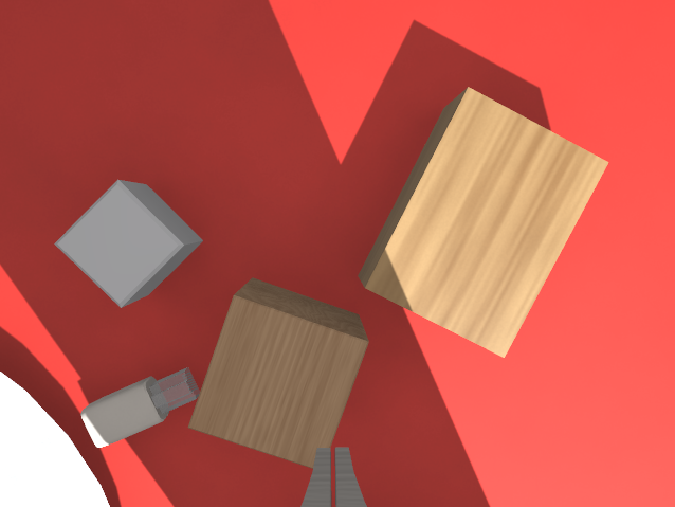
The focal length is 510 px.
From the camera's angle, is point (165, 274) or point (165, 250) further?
point (165, 274)

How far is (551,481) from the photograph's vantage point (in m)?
0.215

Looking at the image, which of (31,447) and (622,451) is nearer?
(31,447)

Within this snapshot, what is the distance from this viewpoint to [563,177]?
172 mm

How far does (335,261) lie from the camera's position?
20.5 centimetres

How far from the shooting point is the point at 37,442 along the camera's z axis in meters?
0.192

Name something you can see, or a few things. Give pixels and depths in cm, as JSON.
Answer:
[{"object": "plug", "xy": [138, 406], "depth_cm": 19.4}, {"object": "block", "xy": [481, 220], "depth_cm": 17.2}, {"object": "cube", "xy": [128, 241], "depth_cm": 17.2}]

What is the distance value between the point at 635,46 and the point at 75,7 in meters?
0.218

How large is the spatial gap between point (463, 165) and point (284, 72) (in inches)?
3.16

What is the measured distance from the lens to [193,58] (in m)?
0.197

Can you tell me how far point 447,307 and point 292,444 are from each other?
0.068m

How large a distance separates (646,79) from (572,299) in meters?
0.092

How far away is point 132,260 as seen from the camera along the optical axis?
0.172m

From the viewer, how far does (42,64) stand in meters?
0.196

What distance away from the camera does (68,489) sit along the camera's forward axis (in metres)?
0.194

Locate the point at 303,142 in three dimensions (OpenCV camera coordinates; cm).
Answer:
(-1.4, -4.4, 20.1)

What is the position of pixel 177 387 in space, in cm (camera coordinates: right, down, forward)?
(-6.1, 5.1, 19.5)

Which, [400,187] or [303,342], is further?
[400,187]
